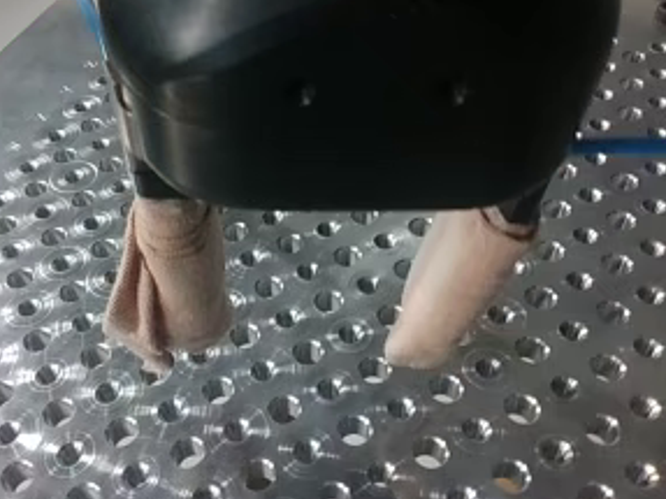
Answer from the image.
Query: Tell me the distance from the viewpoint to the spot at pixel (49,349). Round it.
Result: Roughly 21 centimetres.
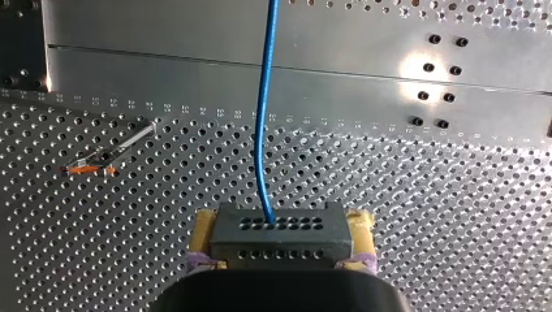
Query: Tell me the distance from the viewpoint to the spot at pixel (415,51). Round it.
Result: Roughly 43 centimetres.
